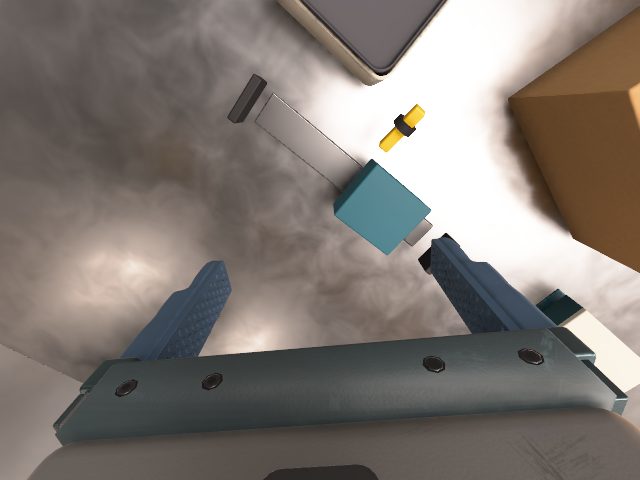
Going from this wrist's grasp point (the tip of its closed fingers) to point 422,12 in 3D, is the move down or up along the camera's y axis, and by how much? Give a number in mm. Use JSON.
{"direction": "up", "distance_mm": 201}

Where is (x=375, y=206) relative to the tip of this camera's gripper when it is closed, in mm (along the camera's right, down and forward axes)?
(55, -50, 154)

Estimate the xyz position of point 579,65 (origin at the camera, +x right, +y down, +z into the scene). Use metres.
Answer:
(0.250, -0.168, 0.286)

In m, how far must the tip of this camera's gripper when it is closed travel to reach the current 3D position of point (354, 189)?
0.167

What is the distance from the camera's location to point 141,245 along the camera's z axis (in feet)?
1.391

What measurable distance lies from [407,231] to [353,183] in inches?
3.15

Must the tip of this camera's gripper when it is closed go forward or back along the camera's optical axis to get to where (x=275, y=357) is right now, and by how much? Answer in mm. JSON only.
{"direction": "back", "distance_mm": 90}

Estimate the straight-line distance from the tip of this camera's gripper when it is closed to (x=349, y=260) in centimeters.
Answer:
26.9

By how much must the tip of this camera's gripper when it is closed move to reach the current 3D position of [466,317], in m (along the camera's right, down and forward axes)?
(0.055, 0.017, -0.042)

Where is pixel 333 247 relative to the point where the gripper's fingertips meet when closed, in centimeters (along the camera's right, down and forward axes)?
(1.5, -0.3, 25.8)

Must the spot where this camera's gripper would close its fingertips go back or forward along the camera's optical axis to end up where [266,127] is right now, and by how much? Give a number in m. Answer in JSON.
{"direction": "forward", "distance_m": 0.186}

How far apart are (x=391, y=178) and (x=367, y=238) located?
0.070 m

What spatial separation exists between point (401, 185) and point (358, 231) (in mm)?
66

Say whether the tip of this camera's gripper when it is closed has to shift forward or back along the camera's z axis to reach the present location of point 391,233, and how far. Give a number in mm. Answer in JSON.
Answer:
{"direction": "forward", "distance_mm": 166}

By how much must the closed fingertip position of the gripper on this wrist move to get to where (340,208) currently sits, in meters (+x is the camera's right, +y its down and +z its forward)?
(0.018, -0.048, 0.156)

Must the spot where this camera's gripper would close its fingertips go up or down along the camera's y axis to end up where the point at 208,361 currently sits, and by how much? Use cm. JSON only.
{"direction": "down", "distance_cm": 1.7}

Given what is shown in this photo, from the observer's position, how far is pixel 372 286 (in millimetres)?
446

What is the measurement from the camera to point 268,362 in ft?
0.237

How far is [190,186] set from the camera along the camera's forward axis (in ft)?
1.276

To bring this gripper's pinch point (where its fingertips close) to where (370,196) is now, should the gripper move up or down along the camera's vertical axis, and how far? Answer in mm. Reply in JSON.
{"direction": "up", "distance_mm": 60}
